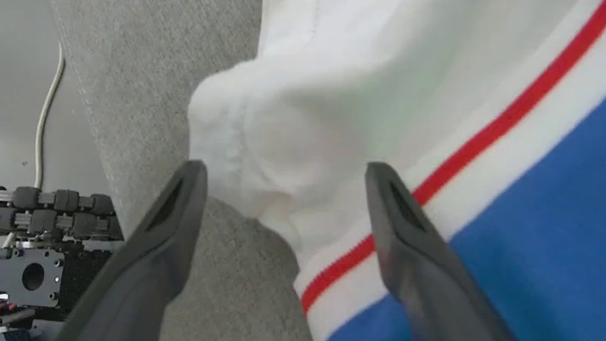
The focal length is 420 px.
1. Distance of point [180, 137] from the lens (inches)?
About 6.8 in.
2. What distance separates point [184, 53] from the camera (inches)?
About 7.0 in.
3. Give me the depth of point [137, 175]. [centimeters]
About 18.0 cm.
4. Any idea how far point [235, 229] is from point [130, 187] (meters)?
About 0.060 m.
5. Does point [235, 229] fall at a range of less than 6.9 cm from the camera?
No.
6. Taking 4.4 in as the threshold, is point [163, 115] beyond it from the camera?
Yes.
